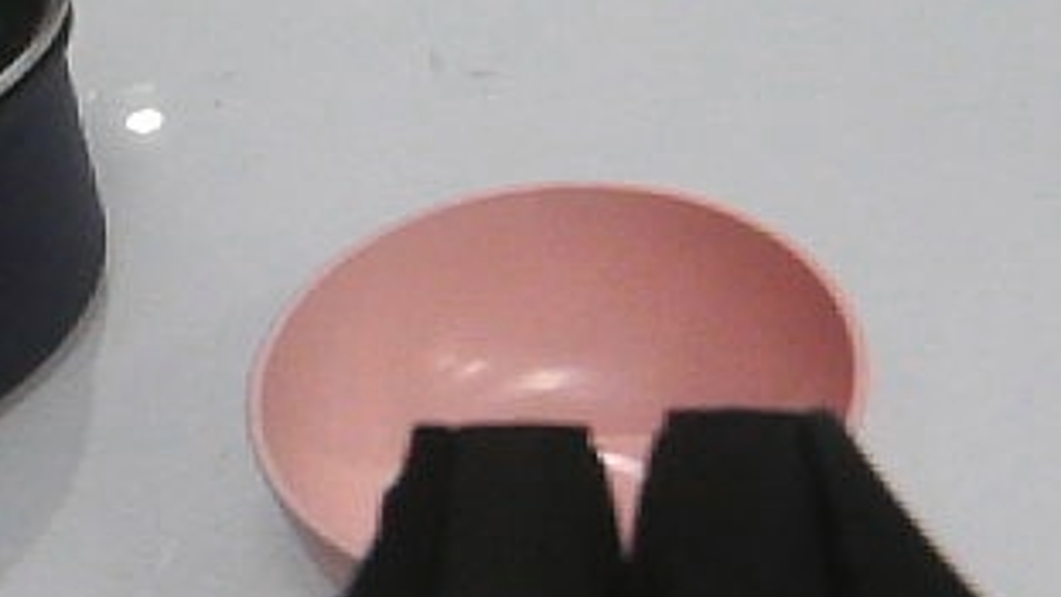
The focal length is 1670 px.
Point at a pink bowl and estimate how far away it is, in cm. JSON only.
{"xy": [591, 305], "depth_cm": 42.6}
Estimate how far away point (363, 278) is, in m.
0.408
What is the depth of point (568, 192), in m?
0.425
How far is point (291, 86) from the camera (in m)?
0.589
